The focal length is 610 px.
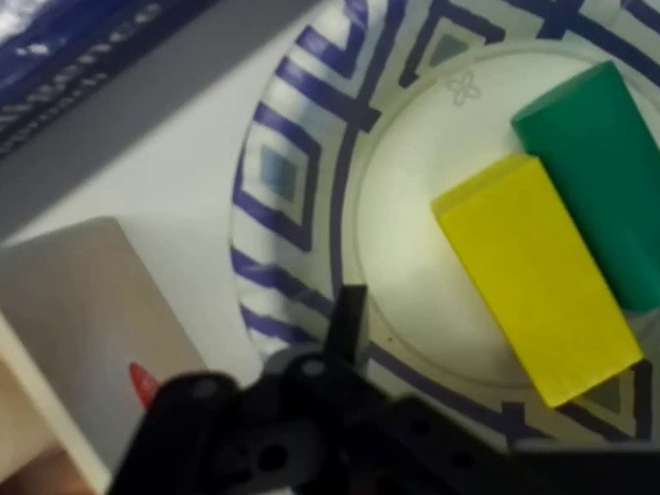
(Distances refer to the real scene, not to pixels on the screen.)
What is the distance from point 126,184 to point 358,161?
6.7 centimetres

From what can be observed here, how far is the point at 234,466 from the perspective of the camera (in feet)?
0.376

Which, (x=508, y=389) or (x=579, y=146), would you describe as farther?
(x=508, y=389)

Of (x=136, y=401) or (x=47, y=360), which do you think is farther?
(x=136, y=401)

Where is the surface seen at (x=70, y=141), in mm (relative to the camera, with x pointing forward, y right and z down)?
(185, -72, -30)

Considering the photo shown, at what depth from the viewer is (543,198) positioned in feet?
0.489

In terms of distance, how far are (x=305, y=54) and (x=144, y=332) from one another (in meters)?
0.086

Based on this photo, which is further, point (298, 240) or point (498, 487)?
point (298, 240)

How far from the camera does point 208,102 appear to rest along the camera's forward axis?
7.07 inches

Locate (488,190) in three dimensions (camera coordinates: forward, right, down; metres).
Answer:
(0.151, 0.040, -0.014)

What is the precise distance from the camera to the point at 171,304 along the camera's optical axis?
0.193 m

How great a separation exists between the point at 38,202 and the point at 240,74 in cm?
6.9

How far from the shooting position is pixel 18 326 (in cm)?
13.2

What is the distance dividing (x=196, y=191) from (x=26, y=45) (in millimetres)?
58

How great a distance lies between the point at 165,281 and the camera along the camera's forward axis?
0.191 meters

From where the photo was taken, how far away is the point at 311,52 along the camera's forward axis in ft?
0.465

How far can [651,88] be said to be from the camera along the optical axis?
161mm
